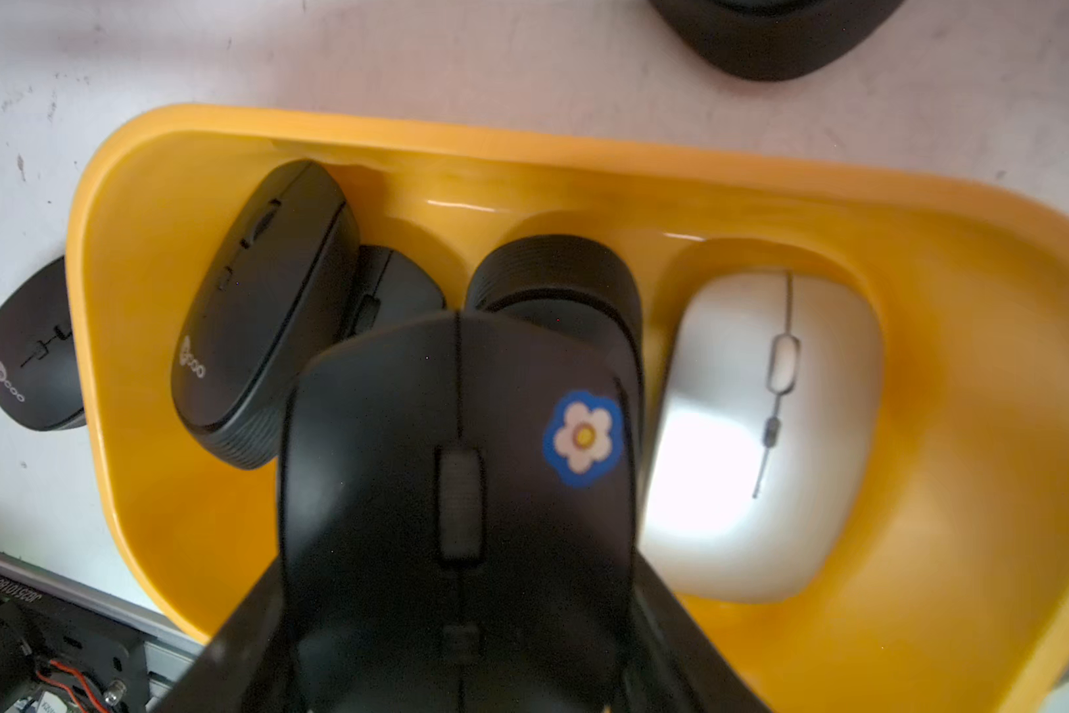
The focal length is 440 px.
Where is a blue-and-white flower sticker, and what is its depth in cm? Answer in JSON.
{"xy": [587, 426], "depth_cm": 7.7}
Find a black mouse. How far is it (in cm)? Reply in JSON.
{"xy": [25, 349], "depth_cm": 19.6}
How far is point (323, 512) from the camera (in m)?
0.075
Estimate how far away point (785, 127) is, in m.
0.134
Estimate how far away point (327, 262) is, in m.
0.142
